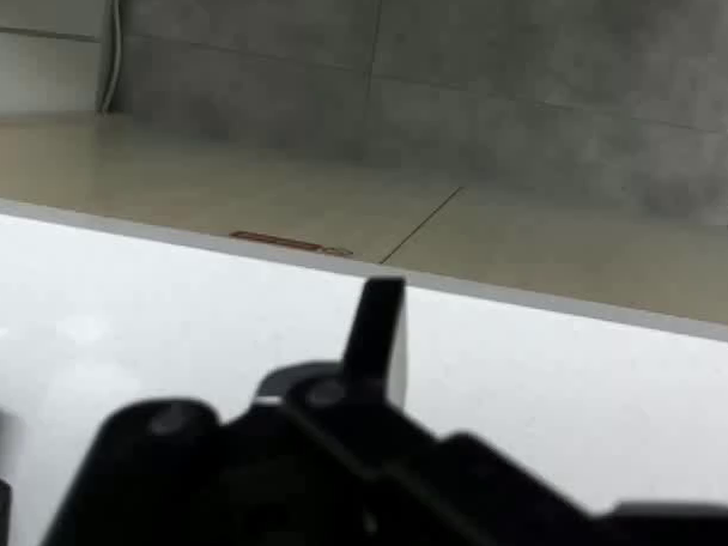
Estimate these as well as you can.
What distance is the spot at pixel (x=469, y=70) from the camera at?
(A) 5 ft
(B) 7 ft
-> A
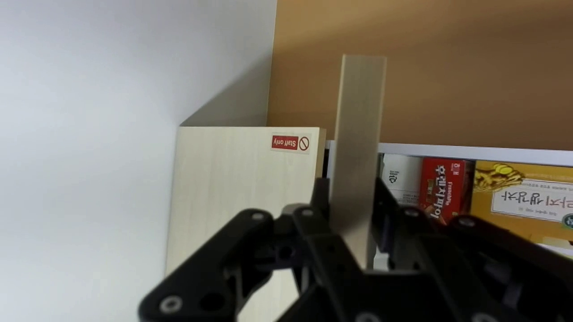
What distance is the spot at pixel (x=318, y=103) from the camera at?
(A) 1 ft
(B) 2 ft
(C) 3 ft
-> C
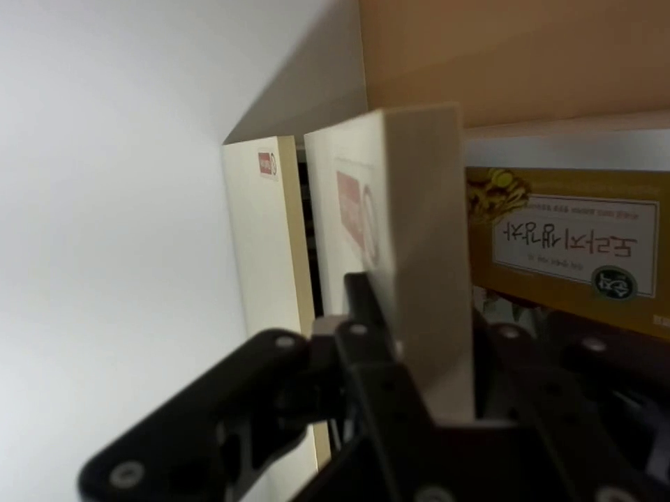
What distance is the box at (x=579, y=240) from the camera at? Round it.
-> 1 ft
